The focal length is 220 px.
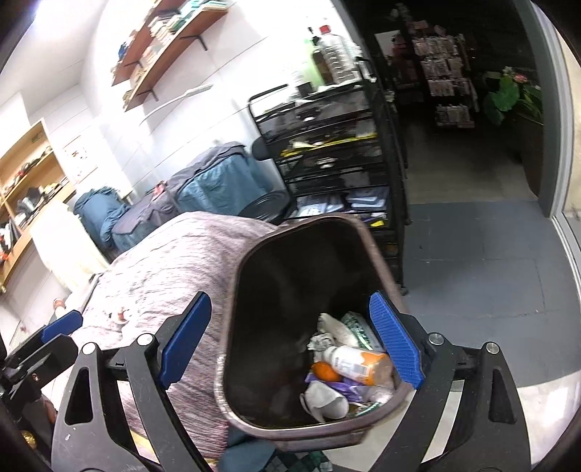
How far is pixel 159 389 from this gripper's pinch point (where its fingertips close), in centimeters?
9.2

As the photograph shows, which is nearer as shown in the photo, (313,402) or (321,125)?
(313,402)

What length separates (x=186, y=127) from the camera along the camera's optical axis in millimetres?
1382

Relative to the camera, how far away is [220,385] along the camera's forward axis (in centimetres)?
19.0

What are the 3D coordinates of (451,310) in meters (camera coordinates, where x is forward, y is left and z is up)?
(0.693, -0.639, -0.304)

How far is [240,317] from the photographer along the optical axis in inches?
11.28

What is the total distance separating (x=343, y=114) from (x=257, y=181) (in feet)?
2.69

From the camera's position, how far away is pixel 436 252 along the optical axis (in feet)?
3.07

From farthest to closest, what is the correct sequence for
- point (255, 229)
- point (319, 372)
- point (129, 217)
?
point (129, 217) > point (255, 229) > point (319, 372)

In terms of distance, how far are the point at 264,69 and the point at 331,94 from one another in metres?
0.69

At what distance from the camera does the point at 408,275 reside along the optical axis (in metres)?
0.92

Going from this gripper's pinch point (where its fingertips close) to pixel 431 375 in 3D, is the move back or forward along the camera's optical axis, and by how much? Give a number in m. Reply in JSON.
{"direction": "back", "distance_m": 0.078}

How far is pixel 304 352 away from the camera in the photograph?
47.0 centimetres

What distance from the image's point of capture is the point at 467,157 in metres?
1.40

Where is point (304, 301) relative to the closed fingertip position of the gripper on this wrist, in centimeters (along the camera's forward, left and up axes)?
(32.7, -2.5, -10.3)

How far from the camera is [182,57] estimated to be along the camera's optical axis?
3.144ft

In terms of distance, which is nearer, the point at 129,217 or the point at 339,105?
the point at 339,105

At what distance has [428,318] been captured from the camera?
0.72m

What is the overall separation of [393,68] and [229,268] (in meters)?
2.97

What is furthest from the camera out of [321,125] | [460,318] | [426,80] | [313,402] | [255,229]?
[426,80]

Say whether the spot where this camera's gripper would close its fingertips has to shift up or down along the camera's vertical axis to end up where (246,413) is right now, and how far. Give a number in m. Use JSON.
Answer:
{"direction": "down", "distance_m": 0.168}

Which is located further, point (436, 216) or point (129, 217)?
point (129, 217)

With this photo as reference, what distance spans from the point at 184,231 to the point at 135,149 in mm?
2322

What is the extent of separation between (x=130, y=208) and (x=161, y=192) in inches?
68.17

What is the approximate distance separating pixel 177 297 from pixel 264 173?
1184 mm

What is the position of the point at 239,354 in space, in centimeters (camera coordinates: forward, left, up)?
(24.8, 6.6, -15.0)

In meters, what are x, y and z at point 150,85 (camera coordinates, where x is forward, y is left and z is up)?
(1.130, 1.052, 1.107)
